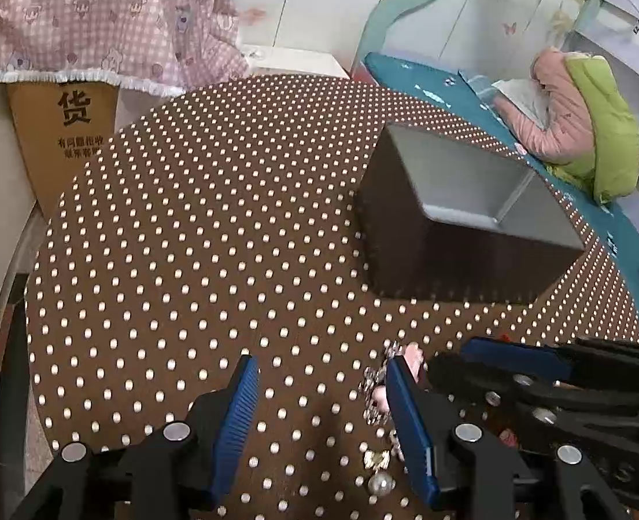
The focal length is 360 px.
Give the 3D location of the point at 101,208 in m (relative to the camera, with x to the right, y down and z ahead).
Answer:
(-0.143, -0.035, 0.201)

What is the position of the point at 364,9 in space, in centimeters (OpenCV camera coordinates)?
(19.1, -108.1, 124.7)

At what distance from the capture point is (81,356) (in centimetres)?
14.1

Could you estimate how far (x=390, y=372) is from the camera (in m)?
0.113

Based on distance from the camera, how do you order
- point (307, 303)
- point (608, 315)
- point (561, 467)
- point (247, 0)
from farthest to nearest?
point (247, 0) > point (608, 315) > point (307, 303) > point (561, 467)

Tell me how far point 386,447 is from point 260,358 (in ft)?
0.249

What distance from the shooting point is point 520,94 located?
122.1 cm

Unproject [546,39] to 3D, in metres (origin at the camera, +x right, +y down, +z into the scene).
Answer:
(1.215, -1.207, 1.343)

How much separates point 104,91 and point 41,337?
814 mm

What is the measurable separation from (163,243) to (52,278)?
0.072 meters

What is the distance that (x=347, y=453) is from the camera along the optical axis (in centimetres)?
14.7

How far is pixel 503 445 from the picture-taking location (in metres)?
0.066

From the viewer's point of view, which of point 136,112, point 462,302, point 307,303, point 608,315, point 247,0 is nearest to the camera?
point 307,303

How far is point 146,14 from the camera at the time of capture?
0.552m

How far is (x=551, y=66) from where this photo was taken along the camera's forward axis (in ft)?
3.477

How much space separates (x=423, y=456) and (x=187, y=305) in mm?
142

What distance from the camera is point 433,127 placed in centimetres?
39.3

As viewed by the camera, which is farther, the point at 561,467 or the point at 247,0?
the point at 247,0

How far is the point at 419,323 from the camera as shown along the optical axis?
0.671 ft

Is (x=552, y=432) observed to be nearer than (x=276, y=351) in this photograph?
Yes

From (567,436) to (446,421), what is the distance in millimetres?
37

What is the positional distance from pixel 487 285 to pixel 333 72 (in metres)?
1.271

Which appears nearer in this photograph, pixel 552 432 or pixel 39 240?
pixel 552 432
